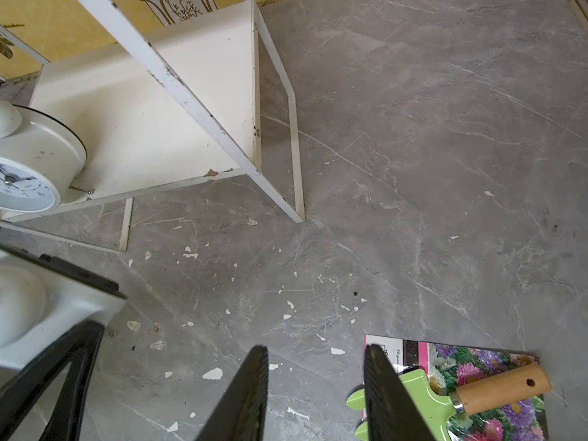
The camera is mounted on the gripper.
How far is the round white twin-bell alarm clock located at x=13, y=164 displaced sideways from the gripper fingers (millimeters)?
229 millimeters left.
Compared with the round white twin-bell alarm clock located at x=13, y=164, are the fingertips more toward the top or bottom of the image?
Bottom.
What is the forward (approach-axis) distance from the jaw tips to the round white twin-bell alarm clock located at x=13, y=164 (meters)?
0.148 meters.
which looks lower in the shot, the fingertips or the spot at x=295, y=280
The fingertips.
